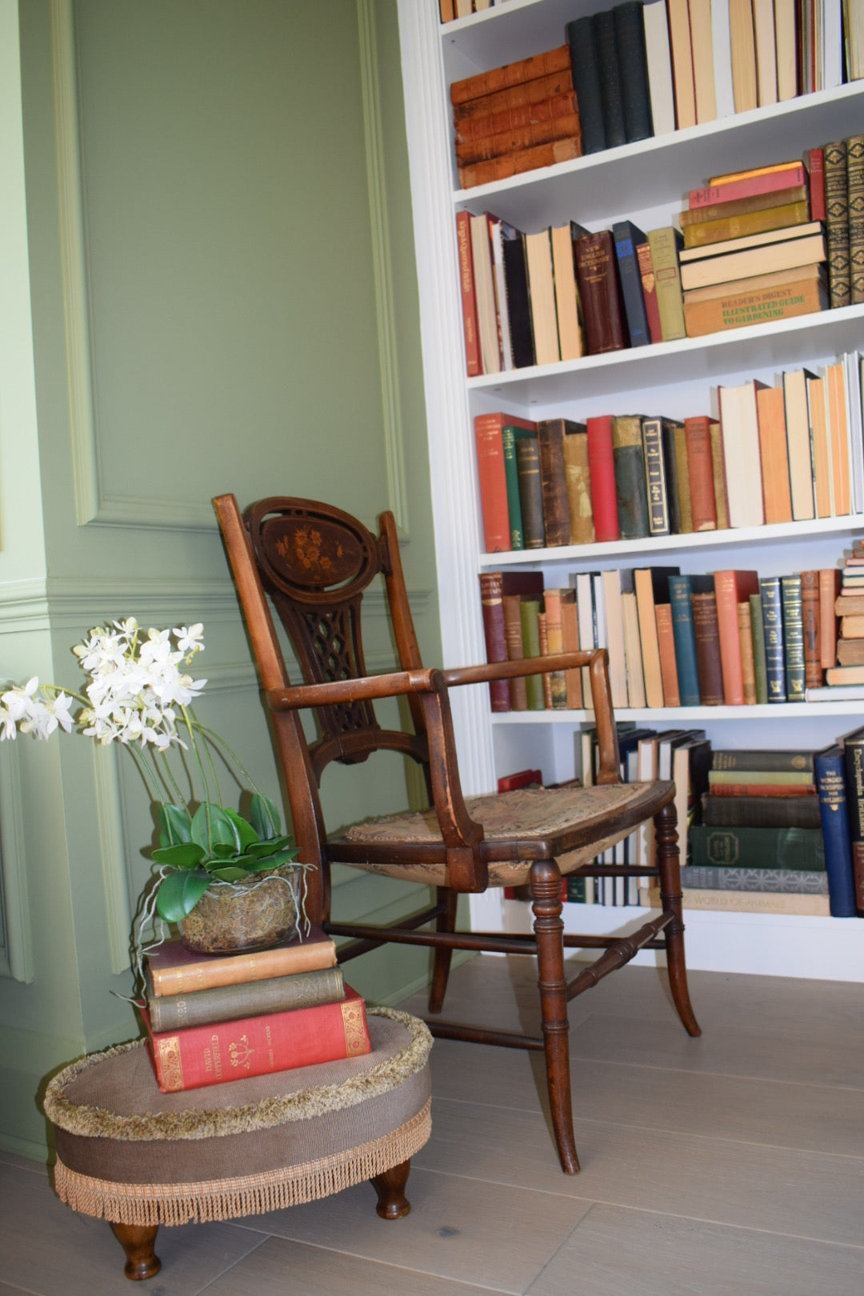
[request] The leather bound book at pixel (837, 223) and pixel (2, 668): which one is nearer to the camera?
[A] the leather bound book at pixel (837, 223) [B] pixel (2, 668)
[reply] B
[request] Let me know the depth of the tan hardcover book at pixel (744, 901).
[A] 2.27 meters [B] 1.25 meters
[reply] A
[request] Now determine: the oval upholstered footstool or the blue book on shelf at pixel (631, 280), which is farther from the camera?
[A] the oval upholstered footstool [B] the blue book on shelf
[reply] B
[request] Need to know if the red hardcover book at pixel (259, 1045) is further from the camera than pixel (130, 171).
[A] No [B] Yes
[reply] A
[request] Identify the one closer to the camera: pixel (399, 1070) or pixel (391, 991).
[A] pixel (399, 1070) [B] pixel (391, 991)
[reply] A
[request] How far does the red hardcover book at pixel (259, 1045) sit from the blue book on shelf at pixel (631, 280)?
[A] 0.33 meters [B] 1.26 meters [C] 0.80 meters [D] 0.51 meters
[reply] B
